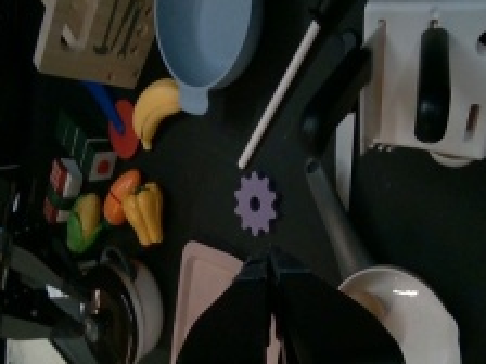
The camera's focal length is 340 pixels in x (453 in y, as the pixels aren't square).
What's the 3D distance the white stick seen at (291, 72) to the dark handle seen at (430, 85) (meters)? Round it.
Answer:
0.20 m
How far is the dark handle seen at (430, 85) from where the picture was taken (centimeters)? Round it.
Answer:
14 cm
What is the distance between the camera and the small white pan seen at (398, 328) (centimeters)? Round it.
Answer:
31 cm
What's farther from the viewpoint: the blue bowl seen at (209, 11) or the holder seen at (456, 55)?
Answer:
the blue bowl
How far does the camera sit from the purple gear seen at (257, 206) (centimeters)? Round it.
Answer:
37 cm
